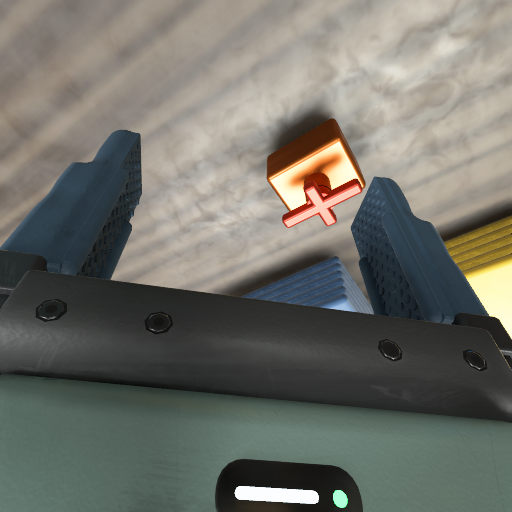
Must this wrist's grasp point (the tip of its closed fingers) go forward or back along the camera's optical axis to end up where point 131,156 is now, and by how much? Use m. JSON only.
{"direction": "back", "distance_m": 0.024}

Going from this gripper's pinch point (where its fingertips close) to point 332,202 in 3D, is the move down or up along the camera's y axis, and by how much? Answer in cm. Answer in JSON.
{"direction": "up", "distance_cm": 2.5}

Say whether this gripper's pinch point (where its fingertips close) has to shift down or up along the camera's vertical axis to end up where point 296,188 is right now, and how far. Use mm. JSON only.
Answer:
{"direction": "up", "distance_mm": 48}

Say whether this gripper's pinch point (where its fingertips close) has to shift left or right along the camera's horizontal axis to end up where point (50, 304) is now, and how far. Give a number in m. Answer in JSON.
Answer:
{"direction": "left", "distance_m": 0.035}

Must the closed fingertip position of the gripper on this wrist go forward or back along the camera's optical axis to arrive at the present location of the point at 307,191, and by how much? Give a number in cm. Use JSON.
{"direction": "forward", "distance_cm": 20.6}

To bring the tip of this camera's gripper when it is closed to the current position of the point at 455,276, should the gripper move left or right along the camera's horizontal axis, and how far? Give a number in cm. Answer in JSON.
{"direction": "right", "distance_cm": 5.9}

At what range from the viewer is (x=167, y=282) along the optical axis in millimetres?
610

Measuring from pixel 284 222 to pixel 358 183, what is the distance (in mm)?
86

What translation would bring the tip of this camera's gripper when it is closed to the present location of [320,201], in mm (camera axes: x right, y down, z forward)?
(67, -26, 213)

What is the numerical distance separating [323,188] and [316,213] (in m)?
0.027

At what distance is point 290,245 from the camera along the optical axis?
1.791 ft

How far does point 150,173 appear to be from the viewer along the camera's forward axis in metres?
0.471

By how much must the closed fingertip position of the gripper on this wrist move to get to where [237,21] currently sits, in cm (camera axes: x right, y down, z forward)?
(-1.9, -20.5, 20.4)

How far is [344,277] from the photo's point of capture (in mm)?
528

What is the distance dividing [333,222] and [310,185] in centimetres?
5.2

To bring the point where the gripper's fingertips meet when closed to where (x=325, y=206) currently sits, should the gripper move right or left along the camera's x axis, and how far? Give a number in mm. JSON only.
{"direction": "right", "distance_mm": 73}

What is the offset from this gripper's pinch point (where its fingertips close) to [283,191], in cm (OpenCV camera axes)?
(3.2, -4.5, 26.3)

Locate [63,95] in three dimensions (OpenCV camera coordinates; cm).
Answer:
(-22.3, -18.6, 40.7)

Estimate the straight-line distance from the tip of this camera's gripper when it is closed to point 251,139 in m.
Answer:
0.306

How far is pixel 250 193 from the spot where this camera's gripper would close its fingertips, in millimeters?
340
